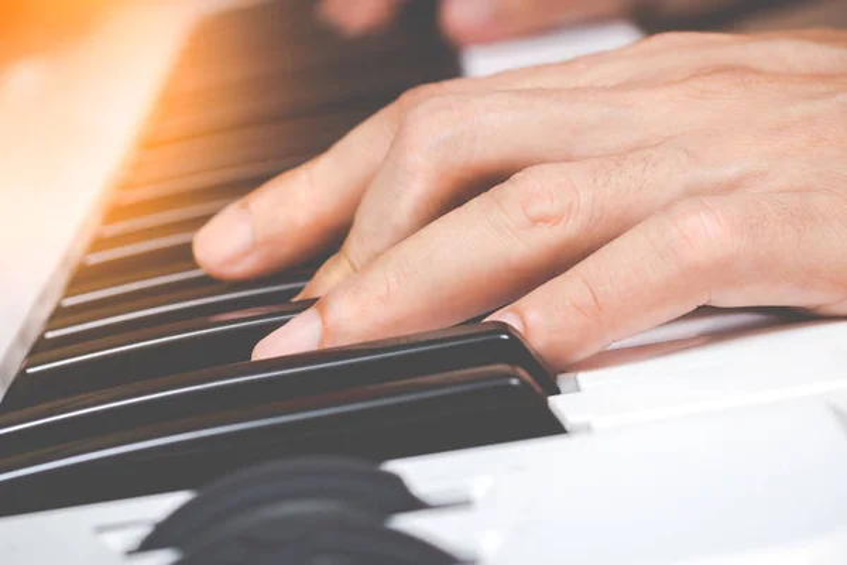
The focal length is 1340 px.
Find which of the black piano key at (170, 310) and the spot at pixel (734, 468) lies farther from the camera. the black piano key at (170, 310)
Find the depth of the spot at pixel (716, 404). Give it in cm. 18.7 cm
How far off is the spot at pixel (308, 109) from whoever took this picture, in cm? 30.6 cm
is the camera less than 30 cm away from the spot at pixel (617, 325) yes
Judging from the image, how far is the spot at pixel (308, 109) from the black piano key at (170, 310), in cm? 8.7 cm
